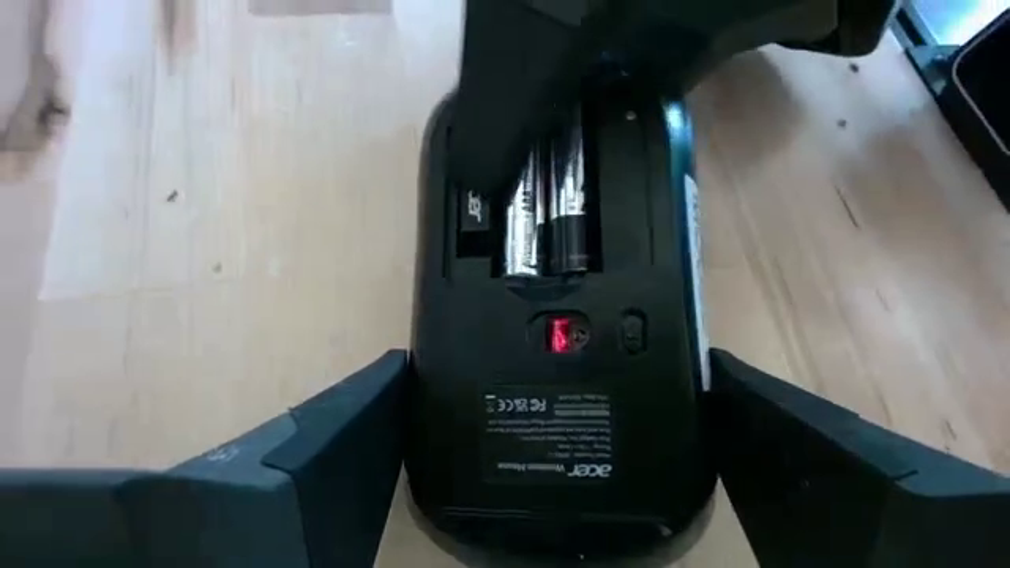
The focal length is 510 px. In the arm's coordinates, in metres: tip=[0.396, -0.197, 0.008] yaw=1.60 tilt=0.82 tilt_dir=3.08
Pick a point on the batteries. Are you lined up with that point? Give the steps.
Batteries: at (549, 213)
Where the gripper would land, going straight down: (556, 378)
Gap right in the picture ≈ -0.004 m
Gap up in the picture ≈ 0.028 m
Picture right, in the arm's axes = (cos(yaw), sin(yaw)) = (cos(1.60), sin(1.60)) = (-0.029, 1.000)
Picture up, in the arm's axes = (-sin(yaw), cos(yaw)) = (-1.000, -0.029)
Move = gap right * picture right + gap up * picture up = -0.004 * (-0.029, 1.000) + 0.028 * (-1.000, -0.029) = (-0.028, -0.005) m
Target = tip + move = (0.396, -0.197) + (-0.028, -0.005) = (0.368, -0.202) m
Length of the move = sqrt((-0.028)^2 + (-0.005)^2) = 0.028 m
Lined up (within 0.02 m)? 0.028 >= 0.02, so no
